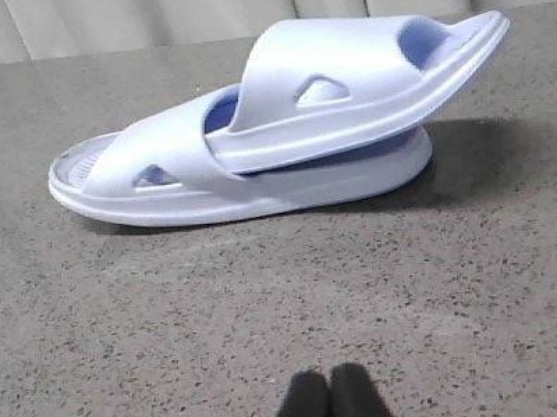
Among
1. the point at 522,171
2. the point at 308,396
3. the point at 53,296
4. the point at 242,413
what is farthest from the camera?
the point at 53,296

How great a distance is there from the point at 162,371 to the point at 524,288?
0.17 meters

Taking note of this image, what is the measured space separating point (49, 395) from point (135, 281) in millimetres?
82

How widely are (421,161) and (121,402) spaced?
20.4cm

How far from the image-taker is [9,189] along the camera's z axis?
545 mm

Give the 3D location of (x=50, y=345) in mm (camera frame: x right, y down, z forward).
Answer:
(-116, 70, 357)

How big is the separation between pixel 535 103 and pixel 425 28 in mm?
121

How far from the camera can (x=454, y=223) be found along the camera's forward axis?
1.140 feet

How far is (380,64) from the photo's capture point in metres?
0.32

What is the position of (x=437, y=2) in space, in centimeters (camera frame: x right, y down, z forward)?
(14.3, -18.5, 61.0)

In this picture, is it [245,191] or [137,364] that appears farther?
[245,191]

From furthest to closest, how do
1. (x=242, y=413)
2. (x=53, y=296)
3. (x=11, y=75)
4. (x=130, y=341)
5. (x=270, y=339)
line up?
1. (x=11, y=75)
2. (x=53, y=296)
3. (x=130, y=341)
4. (x=270, y=339)
5. (x=242, y=413)

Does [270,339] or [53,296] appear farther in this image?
[53,296]

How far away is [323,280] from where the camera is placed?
13.33 inches

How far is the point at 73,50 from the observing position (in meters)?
0.83

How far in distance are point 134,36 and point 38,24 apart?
127mm

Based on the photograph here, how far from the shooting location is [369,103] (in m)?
0.33

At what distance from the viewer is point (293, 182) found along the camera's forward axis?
0.39 meters

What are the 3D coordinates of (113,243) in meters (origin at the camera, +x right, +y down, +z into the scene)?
(-0.101, 0.022, 0.430)

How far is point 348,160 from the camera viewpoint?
0.37m

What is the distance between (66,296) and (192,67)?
34.5 centimetres

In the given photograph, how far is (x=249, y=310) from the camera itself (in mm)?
335

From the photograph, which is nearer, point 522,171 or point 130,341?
point 130,341
